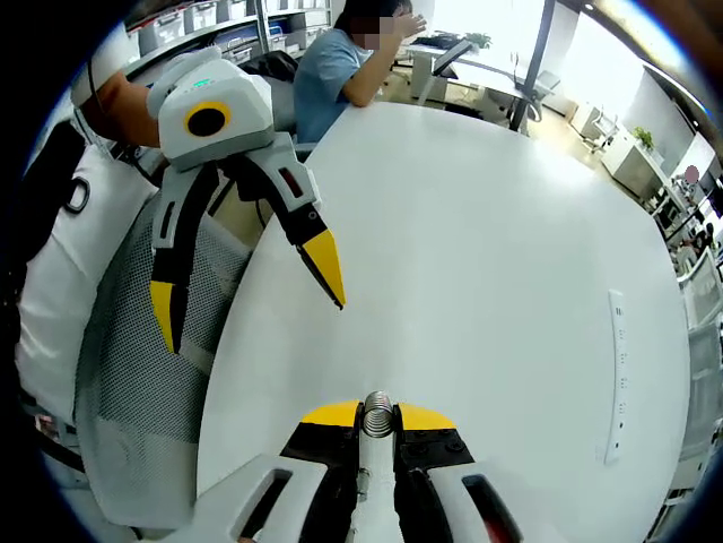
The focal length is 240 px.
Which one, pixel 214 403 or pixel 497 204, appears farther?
pixel 497 204

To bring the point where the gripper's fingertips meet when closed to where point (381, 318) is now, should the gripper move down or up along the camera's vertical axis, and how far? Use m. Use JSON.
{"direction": "up", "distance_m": 0.031}

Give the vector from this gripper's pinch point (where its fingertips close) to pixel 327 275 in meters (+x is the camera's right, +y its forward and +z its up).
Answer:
(-0.031, 0.020, 0.070)

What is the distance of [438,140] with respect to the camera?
0.401 meters

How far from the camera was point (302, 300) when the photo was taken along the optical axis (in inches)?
10.40

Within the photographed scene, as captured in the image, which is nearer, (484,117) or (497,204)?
(497,204)

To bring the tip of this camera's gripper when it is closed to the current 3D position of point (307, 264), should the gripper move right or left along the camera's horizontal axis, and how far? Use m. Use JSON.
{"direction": "left", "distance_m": 0.043}

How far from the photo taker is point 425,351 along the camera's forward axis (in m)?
0.241

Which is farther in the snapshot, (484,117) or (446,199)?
(484,117)

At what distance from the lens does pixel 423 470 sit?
0.184 ft

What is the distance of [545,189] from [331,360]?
488 mm

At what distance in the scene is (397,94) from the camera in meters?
1.963

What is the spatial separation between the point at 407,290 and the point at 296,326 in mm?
130

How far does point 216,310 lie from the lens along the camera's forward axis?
263mm

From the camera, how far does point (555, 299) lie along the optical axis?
0.262 m

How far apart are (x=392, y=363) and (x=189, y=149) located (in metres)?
0.250

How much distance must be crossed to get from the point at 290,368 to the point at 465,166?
416mm

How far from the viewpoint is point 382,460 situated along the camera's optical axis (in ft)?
0.636

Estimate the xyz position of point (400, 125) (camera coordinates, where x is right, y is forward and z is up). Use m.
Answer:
(0.062, 0.425, 0.352)

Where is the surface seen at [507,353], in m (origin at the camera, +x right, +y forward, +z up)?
(0.156, 0.236, -0.073)

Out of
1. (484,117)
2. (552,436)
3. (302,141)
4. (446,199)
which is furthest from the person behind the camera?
(484,117)

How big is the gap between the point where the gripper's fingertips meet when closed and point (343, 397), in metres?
0.111

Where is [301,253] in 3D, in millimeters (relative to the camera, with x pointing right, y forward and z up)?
(-44, 143, 22)

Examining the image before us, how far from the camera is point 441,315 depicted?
257 millimetres

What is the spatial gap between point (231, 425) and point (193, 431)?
0.298ft

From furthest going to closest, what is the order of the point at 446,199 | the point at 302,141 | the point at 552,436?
the point at 302,141
the point at 446,199
the point at 552,436

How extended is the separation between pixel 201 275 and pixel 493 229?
1.294 ft
